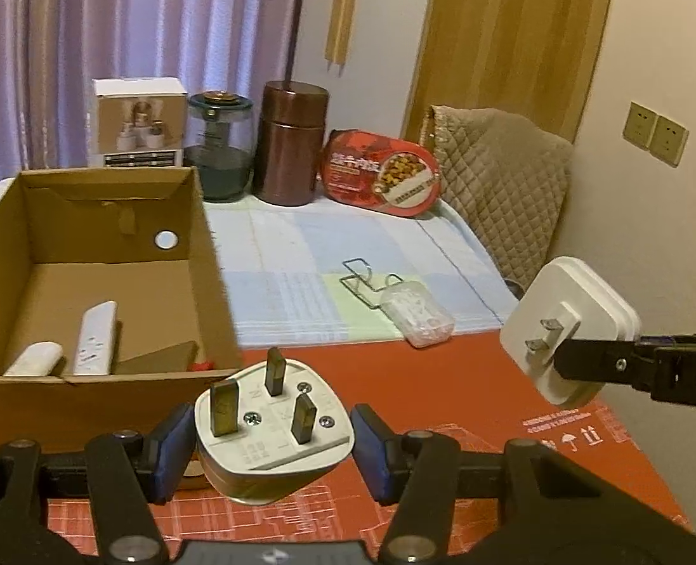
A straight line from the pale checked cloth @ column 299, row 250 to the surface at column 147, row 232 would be 21.7 centimetres long.
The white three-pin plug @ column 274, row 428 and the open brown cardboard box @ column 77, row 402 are 17.1 centimetres apart.
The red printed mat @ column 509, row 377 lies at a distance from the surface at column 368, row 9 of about 89.6 centimetres.
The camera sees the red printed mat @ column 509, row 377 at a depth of 53.3 centimetres.
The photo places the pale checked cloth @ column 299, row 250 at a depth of 66.8 centimetres.
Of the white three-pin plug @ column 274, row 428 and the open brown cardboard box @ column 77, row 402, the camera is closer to the white three-pin plug.
